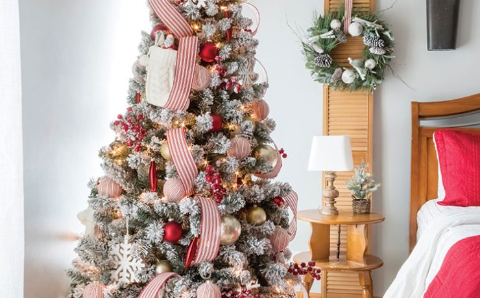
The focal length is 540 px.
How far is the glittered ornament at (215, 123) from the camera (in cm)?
164.4
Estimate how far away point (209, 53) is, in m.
1.670
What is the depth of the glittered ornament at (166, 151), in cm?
161.2
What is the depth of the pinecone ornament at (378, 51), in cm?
349.0
